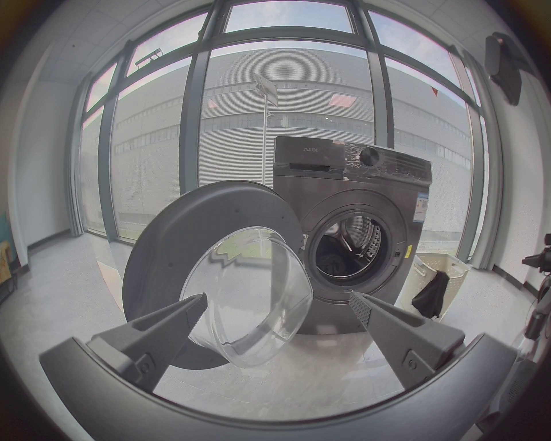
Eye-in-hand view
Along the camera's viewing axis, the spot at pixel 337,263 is 0.648 meters out.
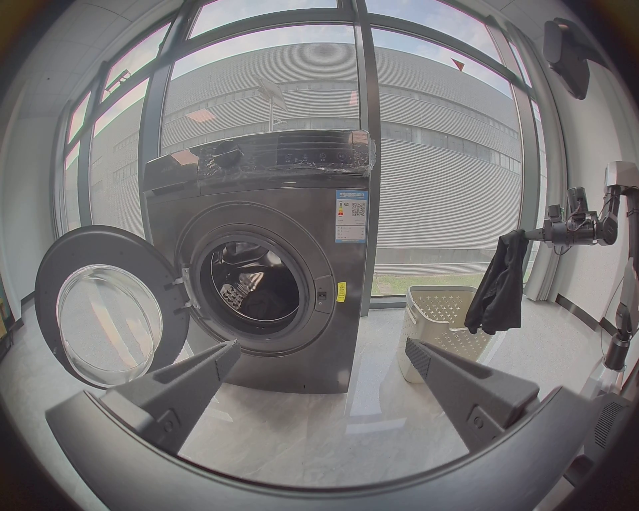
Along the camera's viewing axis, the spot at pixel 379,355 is 0.746 meters out.
